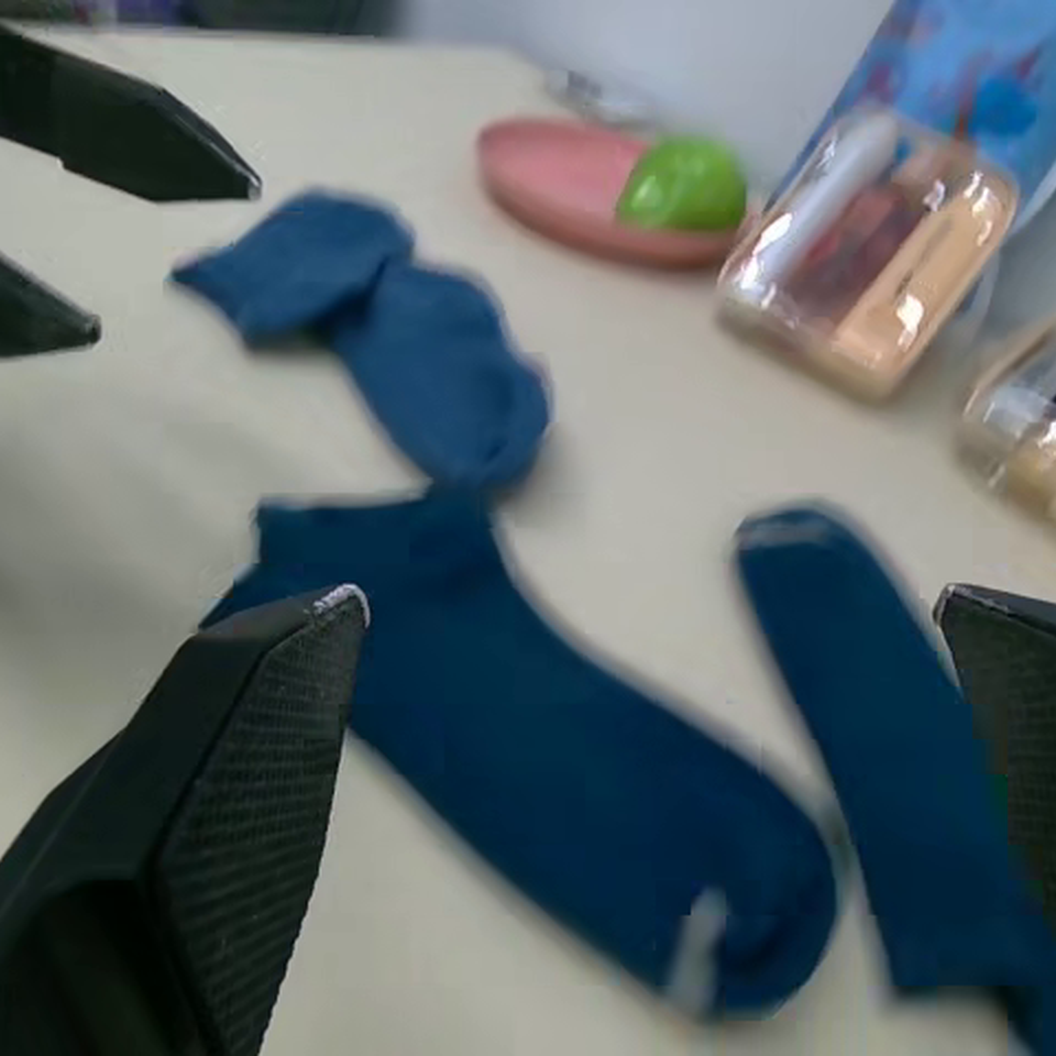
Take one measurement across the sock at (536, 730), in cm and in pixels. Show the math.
Physical size ~ 20.0 cm
Edge pixels: (282, 509), (810, 968)
Size in the image = sqrt((810 - 282)**2 + (968 - 509)**2) = 700 px
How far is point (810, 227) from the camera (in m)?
0.477
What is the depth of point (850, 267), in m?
0.470
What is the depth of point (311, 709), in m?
0.085
